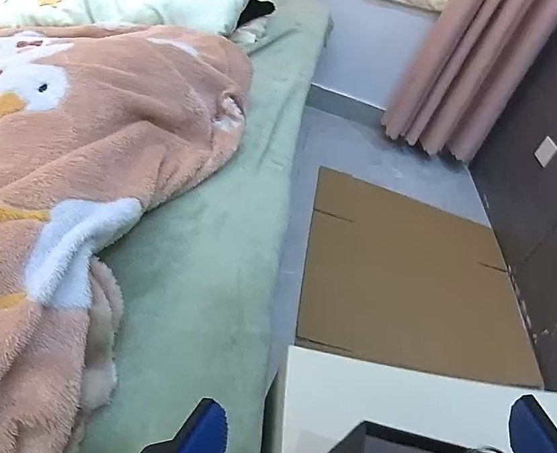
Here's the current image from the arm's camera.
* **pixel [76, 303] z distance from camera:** 226 mm
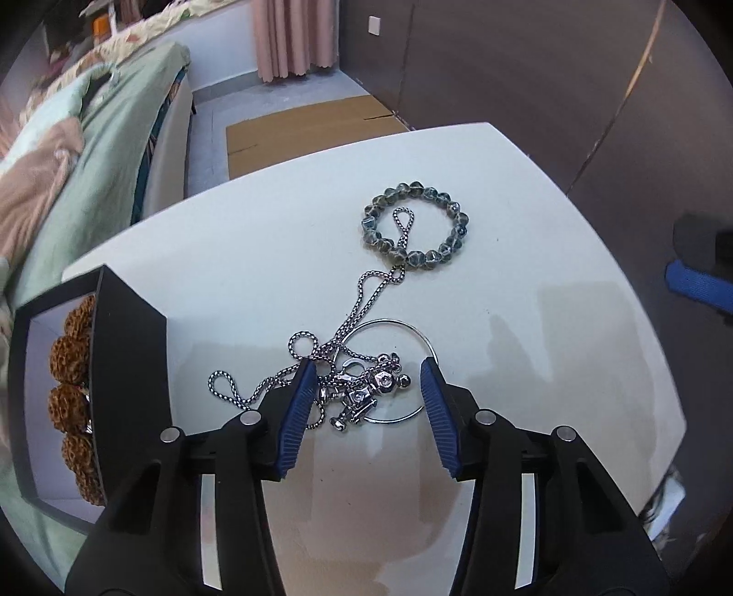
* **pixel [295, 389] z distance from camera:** 90 mm
